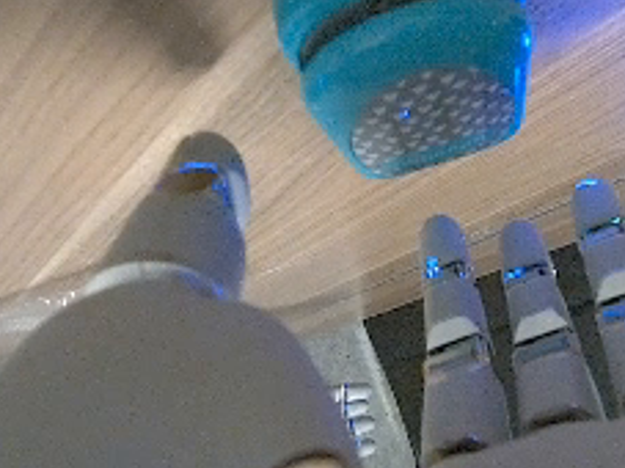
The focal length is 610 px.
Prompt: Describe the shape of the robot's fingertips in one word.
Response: Rounded

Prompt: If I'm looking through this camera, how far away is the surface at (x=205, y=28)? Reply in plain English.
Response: In this image, the depth of the surface at (x=205, y=28) is roughly 14.8 cm.

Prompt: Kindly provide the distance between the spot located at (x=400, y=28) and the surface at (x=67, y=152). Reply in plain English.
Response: The vector from the spot located at (x=400, y=28) to the surface at (x=67, y=152) has a length of 12.1 cm.

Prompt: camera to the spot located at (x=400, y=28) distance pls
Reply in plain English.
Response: The spot located at (x=400, y=28) lies at roughly 11.2 cm from the camera.

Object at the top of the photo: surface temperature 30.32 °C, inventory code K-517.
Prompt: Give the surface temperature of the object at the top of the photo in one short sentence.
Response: Its surface temperature is 30.32 °C.

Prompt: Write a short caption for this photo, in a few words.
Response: Robot hand near a teal object on wood

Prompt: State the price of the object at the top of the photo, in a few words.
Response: Can't tell from the photo

